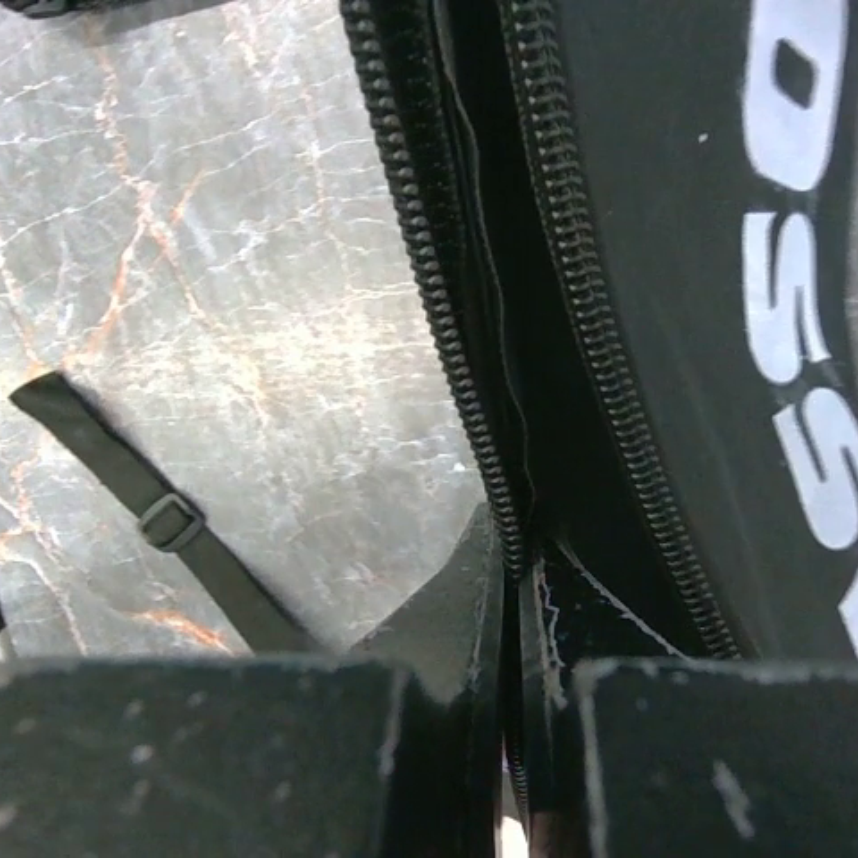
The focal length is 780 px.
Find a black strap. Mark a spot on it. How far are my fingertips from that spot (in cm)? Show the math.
Where the fingertips would meet: pixel (515, 518), depth ≈ 15.0 cm
Black strap: pixel (172, 522), depth ≈ 29.4 cm
Ahead = object depth − fingertip depth = 29.4 − 15.0 = 14.4 cm
Right of the fingertips ≈ -13.2 cm
Down from the fingertips ≈ 1.8 cm
Distance = √(ahead² + right² + down²) = √(14.4² + (-13.2)² + 1.8²) = 19.6 cm
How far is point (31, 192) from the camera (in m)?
0.26
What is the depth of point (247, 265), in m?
0.27
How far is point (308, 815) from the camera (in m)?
0.03
